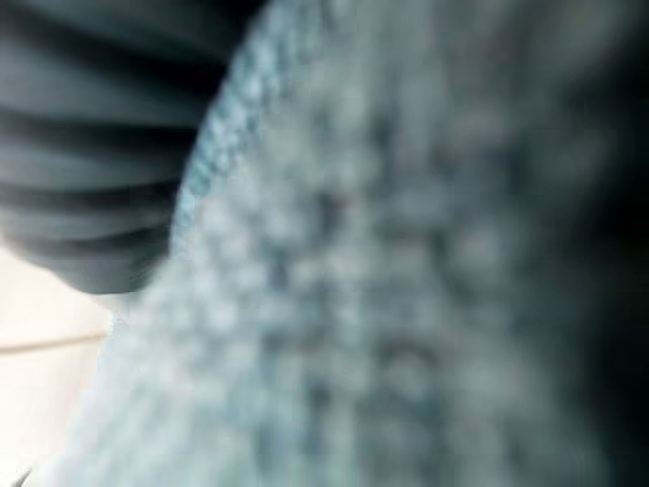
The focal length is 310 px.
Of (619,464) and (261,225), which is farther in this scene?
(261,225)

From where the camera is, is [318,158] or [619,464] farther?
[318,158]

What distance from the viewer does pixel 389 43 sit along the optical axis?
0.204 ft

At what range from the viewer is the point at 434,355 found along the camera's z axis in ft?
0.19

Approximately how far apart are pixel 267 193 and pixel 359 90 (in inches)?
1.15

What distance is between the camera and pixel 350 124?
0.213 ft

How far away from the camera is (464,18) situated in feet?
0.18

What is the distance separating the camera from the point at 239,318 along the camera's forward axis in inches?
2.59

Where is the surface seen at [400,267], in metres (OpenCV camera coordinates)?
(0.017, 0.002, 0.062)

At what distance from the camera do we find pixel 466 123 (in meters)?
0.06

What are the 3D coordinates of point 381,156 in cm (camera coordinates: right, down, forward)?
(1.3, -2.1, 6.3)

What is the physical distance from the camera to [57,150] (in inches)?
2.57

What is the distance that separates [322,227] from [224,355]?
0.03m

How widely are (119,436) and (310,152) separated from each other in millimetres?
70

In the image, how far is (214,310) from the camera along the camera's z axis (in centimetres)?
6.7

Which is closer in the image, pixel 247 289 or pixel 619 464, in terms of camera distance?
pixel 619 464

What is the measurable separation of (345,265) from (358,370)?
0.02 metres

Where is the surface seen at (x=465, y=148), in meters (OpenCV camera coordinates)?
(0.029, -0.021, 0.059)

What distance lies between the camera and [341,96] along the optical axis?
6.6cm

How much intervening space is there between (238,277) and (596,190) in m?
0.07

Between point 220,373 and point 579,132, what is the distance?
7.8 centimetres
